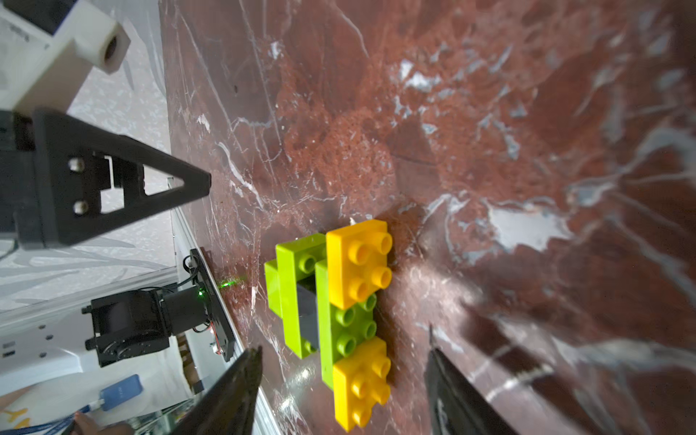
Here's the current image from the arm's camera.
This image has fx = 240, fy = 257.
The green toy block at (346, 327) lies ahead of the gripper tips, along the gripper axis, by 2.4 cm.
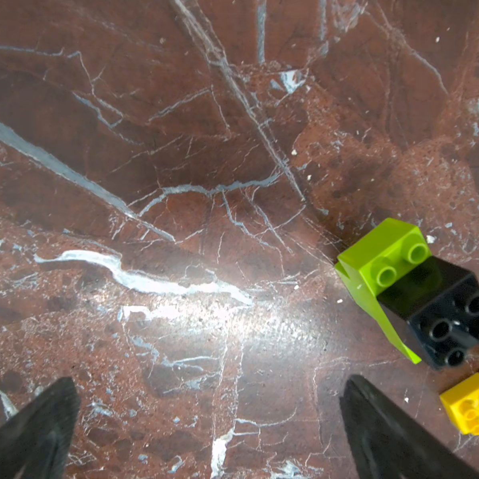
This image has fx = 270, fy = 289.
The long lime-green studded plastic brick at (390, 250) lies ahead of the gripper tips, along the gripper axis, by 4.5 cm.
